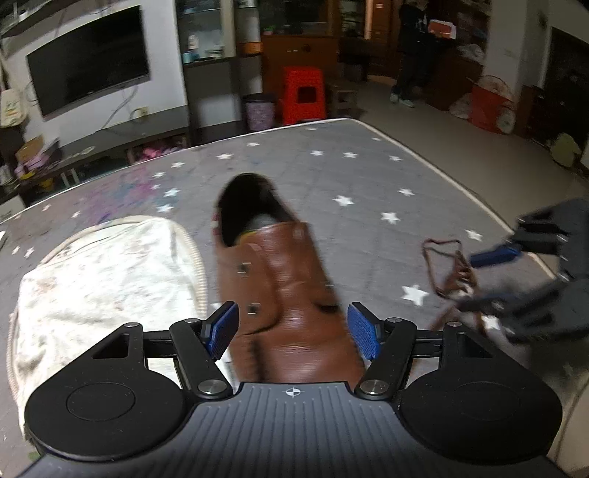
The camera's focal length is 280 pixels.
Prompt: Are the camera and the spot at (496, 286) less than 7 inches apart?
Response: Nope.

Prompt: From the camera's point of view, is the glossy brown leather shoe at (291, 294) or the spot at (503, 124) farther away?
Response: The spot at (503, 124).

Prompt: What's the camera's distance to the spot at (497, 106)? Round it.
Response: 89 inches.

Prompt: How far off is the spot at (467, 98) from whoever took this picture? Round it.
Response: 100 inches.

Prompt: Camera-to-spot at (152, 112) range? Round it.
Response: 73 inches.

